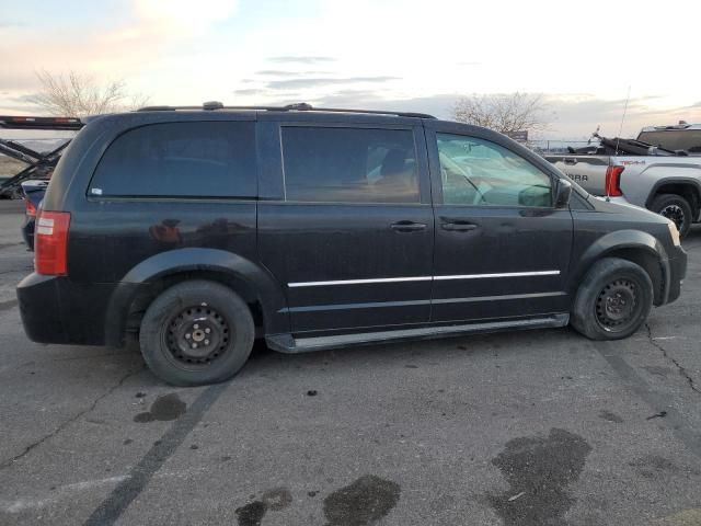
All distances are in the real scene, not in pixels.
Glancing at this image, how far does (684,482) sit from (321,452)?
1805 mm

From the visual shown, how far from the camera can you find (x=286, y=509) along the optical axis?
2.52 m

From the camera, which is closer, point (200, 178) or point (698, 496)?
point (698, 496)

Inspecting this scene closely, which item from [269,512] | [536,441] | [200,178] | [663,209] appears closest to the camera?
[269,512]

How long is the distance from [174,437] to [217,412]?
35 cm

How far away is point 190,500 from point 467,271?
8.06 ft

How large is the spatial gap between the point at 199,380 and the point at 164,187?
1320mm

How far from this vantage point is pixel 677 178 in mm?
8633

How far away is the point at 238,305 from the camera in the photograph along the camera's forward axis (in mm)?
3740

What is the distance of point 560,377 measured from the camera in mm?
3932

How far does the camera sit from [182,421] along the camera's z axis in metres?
3.32

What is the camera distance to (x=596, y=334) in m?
4.58

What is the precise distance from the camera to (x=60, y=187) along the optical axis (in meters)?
3.44

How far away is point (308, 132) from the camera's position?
3834mm

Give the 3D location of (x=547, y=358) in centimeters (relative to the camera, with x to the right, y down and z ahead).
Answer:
(152, 74, 427)

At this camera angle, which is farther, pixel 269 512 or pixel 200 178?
pixel 200 178

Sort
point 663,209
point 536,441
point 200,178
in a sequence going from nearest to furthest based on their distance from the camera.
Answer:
1. point 536,441
2. point 200,178
3. point 663,209

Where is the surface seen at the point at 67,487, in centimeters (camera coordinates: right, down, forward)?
(-137, 108, 267)

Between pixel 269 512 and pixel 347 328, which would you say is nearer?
pixel 269 512

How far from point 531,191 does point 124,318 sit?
3097 mm

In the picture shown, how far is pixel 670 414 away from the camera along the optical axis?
3369mm

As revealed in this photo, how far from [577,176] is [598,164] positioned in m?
0.36

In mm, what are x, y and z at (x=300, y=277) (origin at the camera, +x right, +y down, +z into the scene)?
(-343, 102, 3797)
